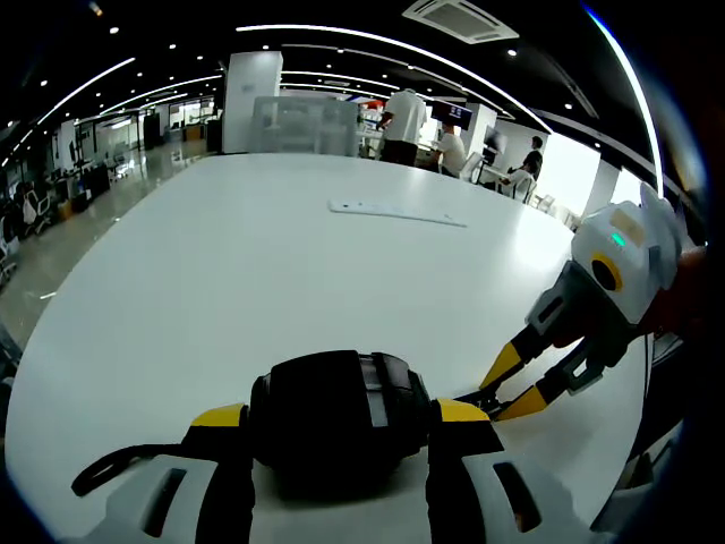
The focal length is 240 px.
> For my depth test, please say which of the point at (221, 197) and the point at (393, 189) is the farther object.
the point at (393, 189)
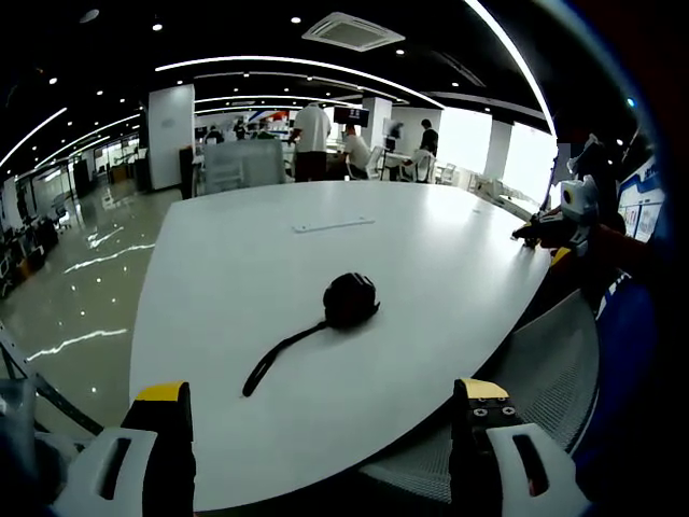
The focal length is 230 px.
> For my depth test, please say which of the point at (425, 443) and the point at (231, 288) is the farther object.
the point at (231, 288)
